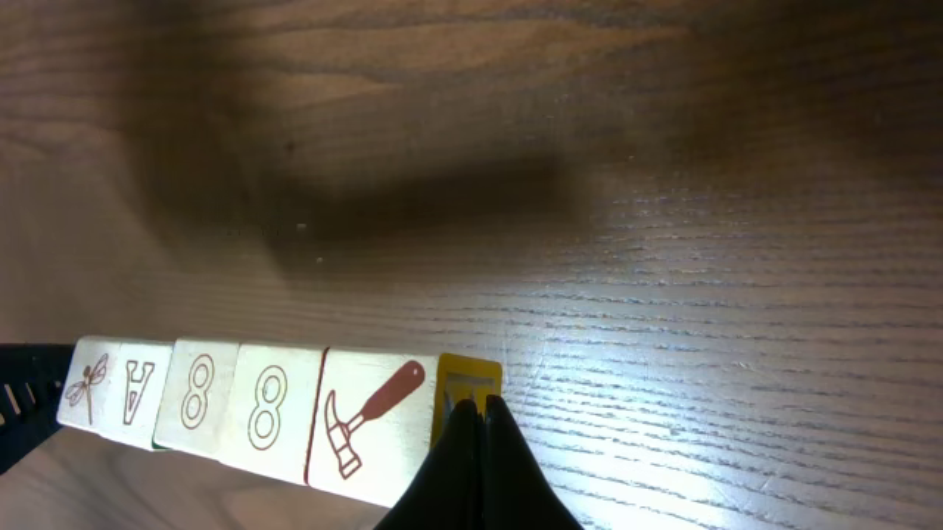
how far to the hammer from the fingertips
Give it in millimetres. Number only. 19
